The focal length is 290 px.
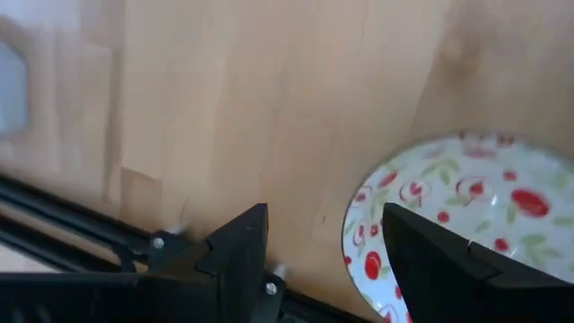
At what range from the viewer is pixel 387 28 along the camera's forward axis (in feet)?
0.578

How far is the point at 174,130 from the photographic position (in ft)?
0.786

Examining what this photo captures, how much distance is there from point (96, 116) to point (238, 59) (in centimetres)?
14.1

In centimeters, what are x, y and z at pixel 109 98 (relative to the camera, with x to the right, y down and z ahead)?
(-15.0, -5.5, 24.0)

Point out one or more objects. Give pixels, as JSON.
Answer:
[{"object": "speckled bowl", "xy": [457, 215]}]

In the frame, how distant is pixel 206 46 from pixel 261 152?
3.43 inches

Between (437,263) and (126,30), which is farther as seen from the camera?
(126,30)

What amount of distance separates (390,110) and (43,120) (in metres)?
0.304

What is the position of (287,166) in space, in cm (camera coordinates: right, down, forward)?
(-0.2, 0.2, 22.0)

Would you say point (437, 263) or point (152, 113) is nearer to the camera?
point (437, 263)

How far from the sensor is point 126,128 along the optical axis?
0.247m

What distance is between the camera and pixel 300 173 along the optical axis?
0.220 m

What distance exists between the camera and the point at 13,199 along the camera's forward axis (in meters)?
0.290

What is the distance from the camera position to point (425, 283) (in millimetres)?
73

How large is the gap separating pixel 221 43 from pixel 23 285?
7.97 inches

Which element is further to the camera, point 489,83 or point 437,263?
point 489,83

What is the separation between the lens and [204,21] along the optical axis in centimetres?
20.7

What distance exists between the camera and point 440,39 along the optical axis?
0.555 feet
